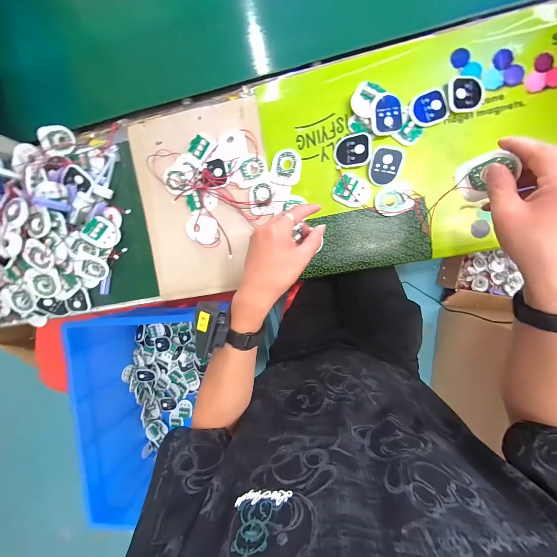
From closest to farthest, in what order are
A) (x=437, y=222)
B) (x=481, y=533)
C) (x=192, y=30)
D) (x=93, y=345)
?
(x=481, y=533) → (x=437, y=222) → (x=93, y=345) → (x=192, y=30)

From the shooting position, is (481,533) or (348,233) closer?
(481,533)

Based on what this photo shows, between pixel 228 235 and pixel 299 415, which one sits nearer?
pixel 299 415

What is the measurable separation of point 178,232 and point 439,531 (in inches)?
21.09

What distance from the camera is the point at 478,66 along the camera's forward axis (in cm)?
36.7

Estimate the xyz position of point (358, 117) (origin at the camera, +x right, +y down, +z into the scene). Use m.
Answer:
(0.129, -0.262, 0.383)

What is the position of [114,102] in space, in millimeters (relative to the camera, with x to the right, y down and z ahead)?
(-473, -508, 680)

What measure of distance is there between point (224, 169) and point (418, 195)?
1.077ft

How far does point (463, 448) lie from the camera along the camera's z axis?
303 millimetres

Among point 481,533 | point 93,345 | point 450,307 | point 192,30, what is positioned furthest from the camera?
point 450,307

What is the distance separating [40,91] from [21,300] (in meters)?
0.465

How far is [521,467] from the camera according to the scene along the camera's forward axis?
0.254 m

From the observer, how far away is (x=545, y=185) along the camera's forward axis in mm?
218

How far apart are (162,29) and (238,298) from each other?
906 millimetres

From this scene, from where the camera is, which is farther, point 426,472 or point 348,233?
point 348,233

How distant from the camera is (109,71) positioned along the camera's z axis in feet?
2.150

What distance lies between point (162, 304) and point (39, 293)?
14.08 inches

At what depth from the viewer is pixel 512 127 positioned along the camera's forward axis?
0.365 m

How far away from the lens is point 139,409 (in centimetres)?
79.3

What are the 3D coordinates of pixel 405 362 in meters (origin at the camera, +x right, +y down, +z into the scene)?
(0.268, 0.178, 0.497)

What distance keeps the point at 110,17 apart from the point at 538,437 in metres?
1.191

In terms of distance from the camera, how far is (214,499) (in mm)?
232

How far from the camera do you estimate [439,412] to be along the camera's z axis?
1.310 ft
